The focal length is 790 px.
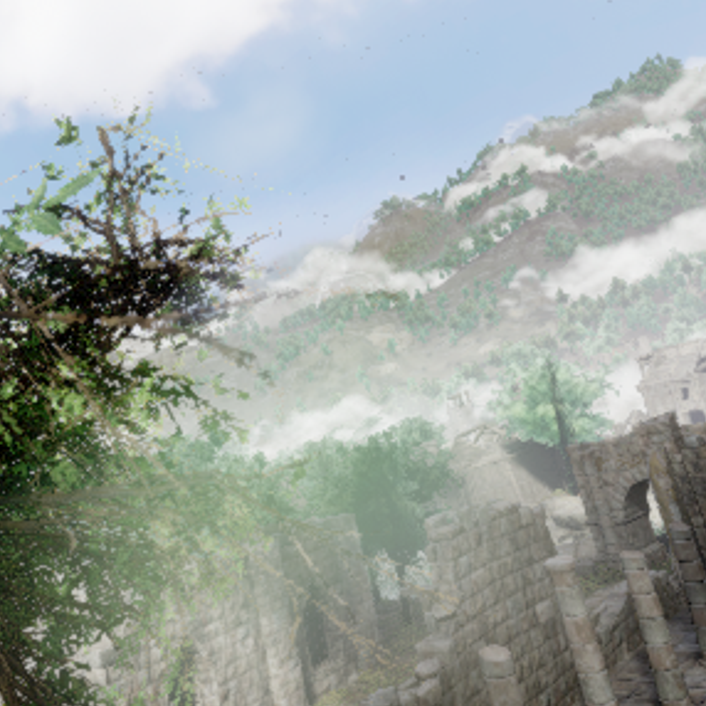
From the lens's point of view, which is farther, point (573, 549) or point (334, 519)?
point (573, 549)

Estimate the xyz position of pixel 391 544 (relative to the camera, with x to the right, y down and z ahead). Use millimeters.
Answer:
(1538, 8925, 41542)

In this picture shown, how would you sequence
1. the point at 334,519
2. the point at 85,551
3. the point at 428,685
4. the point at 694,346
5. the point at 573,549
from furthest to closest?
the point at 694,346, the point at 573,549, the point at 334,519, the point at 428,685, the point at 85,551

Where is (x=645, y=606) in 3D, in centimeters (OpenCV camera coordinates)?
(630, 533, 1976)

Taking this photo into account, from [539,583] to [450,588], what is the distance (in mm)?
3802

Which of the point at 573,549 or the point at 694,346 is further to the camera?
the point at 694,346

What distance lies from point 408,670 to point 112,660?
12.8 metres

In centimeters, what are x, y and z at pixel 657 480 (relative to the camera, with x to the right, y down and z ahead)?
(1056, 412, 3087)

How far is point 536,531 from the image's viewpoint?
2206 centimetres

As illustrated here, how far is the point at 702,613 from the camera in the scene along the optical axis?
74.2 ft

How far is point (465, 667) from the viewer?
18.2m

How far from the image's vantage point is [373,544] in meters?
41.3

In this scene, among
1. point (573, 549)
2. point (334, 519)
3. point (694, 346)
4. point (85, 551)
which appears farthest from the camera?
point (694, 346)

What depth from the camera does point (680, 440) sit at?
3174cm

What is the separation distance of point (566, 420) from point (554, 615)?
207 feet

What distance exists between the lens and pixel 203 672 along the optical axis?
27837mm

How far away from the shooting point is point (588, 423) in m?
82.3

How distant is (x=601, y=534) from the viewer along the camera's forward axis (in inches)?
1711

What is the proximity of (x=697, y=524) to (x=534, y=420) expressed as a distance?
52033mm

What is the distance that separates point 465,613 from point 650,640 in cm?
428

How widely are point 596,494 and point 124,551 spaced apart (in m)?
43.0

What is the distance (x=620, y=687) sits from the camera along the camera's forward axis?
72.7 ft
